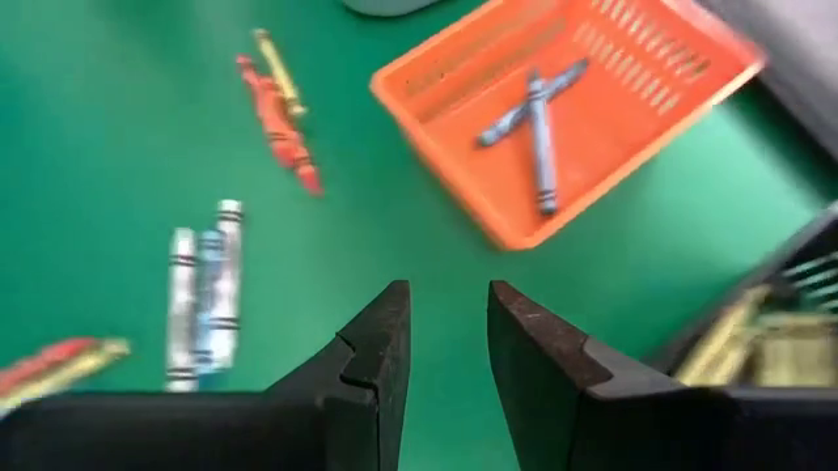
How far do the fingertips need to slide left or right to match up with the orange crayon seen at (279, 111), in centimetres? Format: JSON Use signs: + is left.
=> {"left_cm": 9.6}
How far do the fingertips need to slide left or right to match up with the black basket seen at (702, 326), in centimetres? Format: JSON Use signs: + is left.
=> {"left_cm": -10.2}
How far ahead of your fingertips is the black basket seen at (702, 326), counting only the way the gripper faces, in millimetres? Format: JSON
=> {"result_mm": 47}
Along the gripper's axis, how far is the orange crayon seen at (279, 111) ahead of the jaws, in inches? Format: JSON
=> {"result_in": 7.0}
